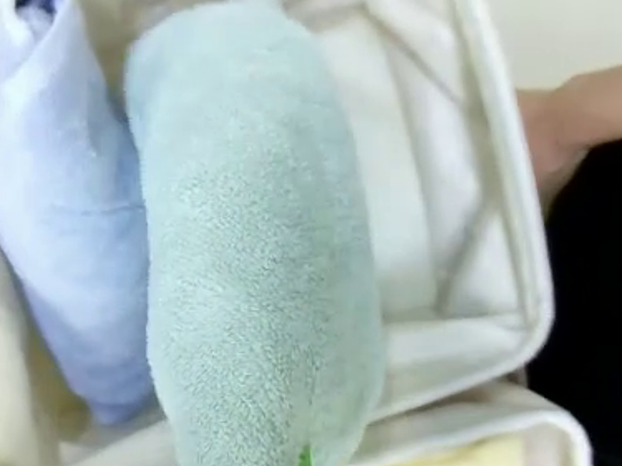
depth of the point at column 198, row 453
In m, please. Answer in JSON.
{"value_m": 0.113}
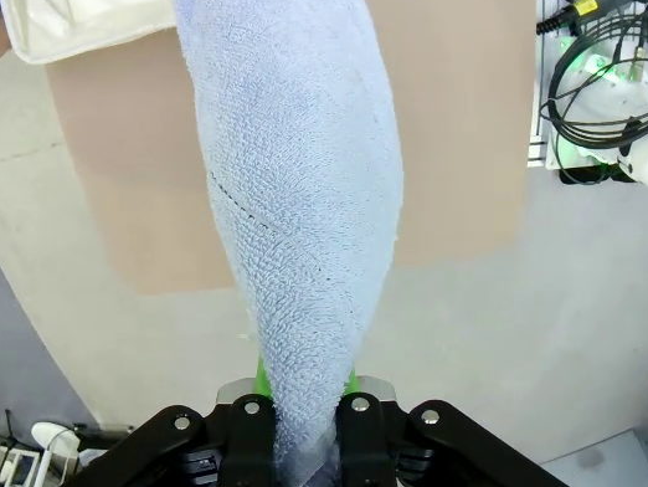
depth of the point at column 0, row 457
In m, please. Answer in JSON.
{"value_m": 2.355}
